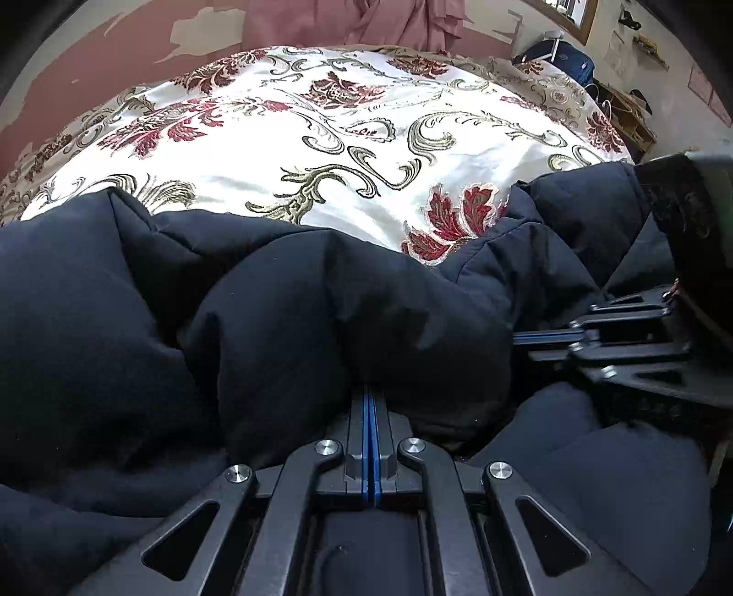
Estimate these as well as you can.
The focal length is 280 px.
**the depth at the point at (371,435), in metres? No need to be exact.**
0.08 metres

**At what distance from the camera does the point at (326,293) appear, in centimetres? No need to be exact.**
9 centimetres

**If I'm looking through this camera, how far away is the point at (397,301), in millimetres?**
98 millimetres

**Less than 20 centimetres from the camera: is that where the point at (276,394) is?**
yep

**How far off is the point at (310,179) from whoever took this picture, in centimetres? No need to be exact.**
16 centimetres

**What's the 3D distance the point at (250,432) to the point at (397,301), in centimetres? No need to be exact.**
7 centimetres

